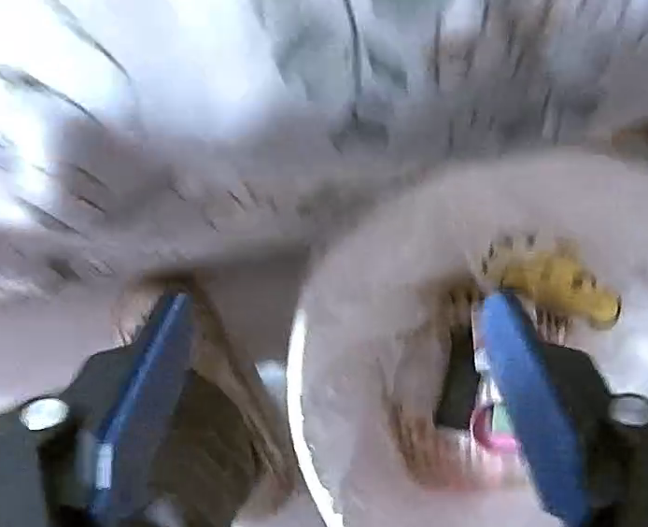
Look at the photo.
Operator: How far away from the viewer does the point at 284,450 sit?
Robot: 54.7 centimetres
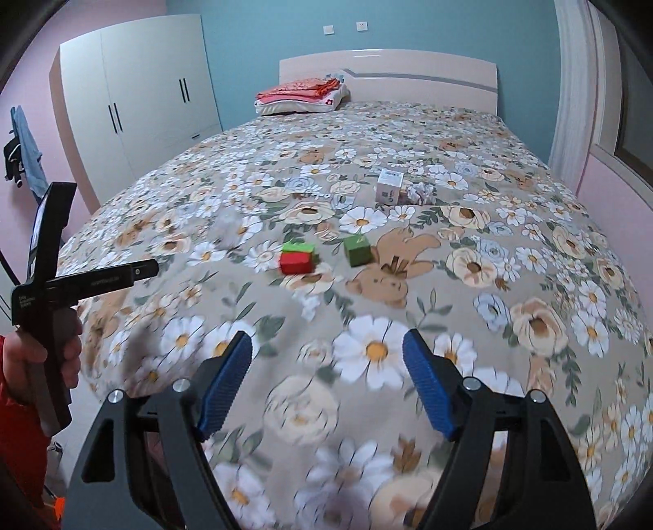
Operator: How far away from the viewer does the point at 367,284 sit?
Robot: 28.8 centimetres
